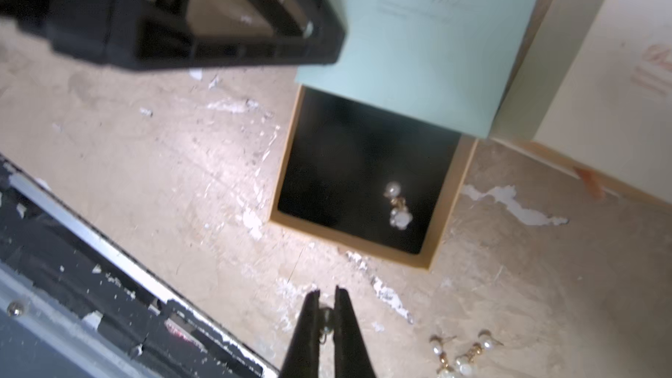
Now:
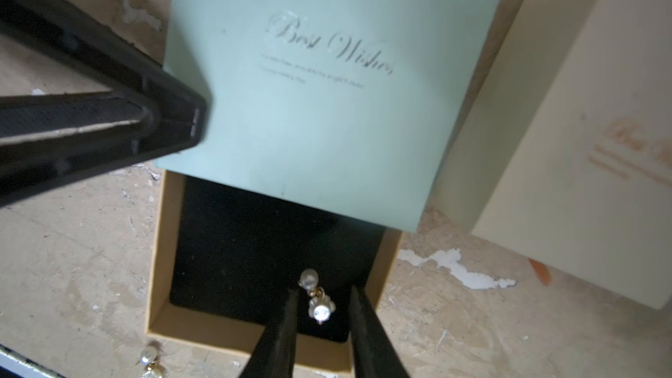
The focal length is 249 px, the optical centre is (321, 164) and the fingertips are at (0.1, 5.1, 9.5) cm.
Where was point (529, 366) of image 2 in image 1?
[585, 310]
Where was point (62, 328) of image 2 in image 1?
[178, 243]
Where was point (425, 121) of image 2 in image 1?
[495, 47]
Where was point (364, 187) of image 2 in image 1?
[446, 99]
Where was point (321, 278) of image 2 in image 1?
[402, 189]
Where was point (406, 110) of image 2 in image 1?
[480, 39]
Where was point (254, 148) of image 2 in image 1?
[368, 68]
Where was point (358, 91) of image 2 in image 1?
[445, 25]
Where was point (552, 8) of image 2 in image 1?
out of view
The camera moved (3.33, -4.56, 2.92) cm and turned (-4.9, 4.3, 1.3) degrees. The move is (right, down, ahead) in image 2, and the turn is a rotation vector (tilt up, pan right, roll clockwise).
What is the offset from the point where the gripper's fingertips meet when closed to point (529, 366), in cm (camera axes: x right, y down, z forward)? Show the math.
In image 1: (585, 310)
Lens distortion: small
With the camera's turn undone = (585, 310) rotated by (4.9, -4.3, -1.3) degrees = (541, 269)
Disparity in y = 269 - 366 = -97 px
Pixels from centre = 269 - 164 = 105 px
Depth = (focal length * move down - pixels from centre * move ahead) / disparity = (249 * (-4.56) - 105 * 2.92) / (-97) = (-1135.44 - 306.6) / (-97) = -1442.04 / (-97) = 14.9 cm
Right of the camera: about 12.5 cm
Down from the camera: about 11.3 cm
From the fingertips = (right, down, depth) - fingertips = (12.5, 11.3, 14.9) - (0.1, 5.1, 9.5) = (12.4, 6.2, 5.4) cm
Between the fingers? no
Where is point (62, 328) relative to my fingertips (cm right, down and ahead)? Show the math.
In image 1: (178, 243)
Lens distortion: small
With the camera's turn undone = (178, 243) rotated by (4.9, -4.3, -1.3) degrees = (158, 227)
Disparity in y = 227 - 328 = -101 px
Pixels from centre = 227 - 164 = 63 px
Depth = (focal length * move down - pixels from centre * move ahead) / disparity = (249 * (-4.56) - 63 * 2.92) / (-101) = (-1135.44 - 183.96) / (-101) = -1319.4 / (-101) = 13.1 cm
Right of the camera: about -13.7 cm
Down from the camera: about 8.1 cm
From the fingertips = (right, down, depth) - fingertips = (-13.7, 8.1, 13.1) - (0.1, 5.1, 9.5) = (-13.8, 3.0, 3.6) cm
Between the fingers? no
